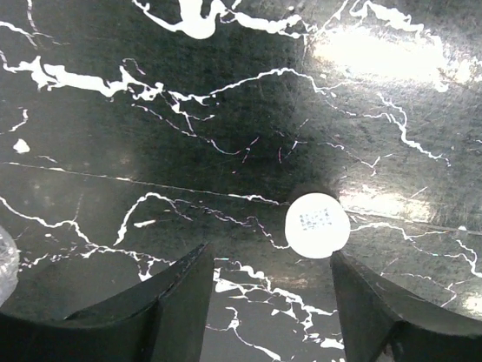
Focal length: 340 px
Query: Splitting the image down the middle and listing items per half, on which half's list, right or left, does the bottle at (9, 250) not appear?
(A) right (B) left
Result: (A) right
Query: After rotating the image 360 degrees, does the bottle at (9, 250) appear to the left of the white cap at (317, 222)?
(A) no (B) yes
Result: (B) yes
